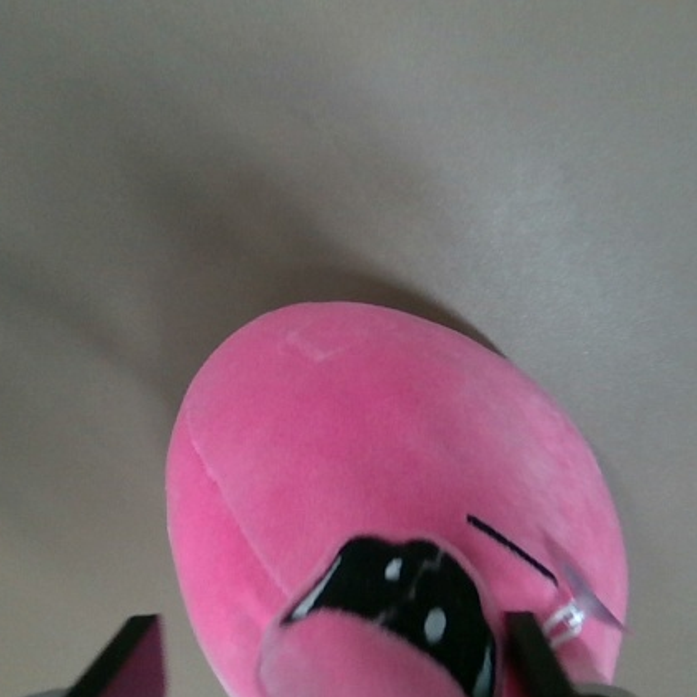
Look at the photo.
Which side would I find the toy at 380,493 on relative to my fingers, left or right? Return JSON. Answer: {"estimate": "right"}
